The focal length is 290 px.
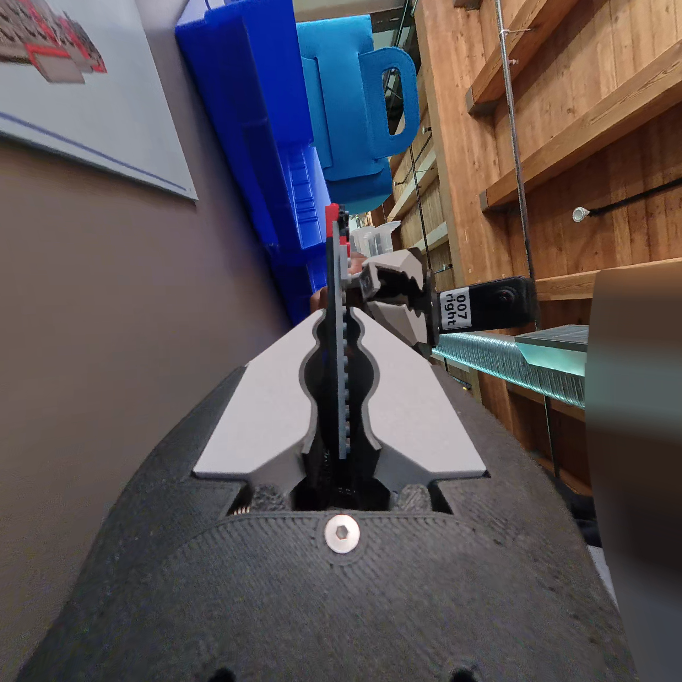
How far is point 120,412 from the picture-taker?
3.39 inches

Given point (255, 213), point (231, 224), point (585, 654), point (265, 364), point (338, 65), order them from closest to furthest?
1. point (585, 654)
2. point (265, 364)
3. point (231, 224)
4. point (255, 213)
5. point (338, 65)

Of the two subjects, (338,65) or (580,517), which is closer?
(580,517)

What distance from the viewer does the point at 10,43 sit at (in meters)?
0.07

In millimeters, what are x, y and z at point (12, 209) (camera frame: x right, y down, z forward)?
(-76, -30, 66)

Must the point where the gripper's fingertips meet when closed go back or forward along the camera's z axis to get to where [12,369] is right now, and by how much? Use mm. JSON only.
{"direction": "back", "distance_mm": 93}

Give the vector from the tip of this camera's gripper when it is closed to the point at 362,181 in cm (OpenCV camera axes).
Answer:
(4.5, -32.6, 46.1)

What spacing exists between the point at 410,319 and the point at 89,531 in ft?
0.56

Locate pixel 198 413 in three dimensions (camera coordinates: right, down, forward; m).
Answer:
(-0.039, 0.020, 0.078)

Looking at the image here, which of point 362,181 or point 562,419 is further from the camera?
point 562,419

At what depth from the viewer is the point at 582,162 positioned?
2.62 meters

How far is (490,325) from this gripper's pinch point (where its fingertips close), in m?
0.18

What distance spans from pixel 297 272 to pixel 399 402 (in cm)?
34.8

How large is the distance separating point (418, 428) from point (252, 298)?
23.5 cm

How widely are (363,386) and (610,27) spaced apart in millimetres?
3775

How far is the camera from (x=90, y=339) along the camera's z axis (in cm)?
8.0

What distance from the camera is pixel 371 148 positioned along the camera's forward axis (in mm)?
588

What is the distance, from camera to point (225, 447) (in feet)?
0.23

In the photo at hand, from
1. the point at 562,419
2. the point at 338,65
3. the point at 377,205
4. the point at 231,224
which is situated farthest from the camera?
the point at 562,419

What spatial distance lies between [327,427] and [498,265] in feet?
14.38

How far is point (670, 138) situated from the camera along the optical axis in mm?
1977

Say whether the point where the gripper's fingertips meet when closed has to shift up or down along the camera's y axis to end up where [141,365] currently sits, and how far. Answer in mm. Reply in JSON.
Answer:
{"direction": "down", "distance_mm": 25}

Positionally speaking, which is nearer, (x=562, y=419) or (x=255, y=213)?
(x=255, y=213)

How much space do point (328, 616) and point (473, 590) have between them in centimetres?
2.2

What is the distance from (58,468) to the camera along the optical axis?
2.55 inches

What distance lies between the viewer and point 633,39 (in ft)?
6.74

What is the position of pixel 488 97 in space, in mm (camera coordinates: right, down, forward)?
(1757, -2899, 3407)
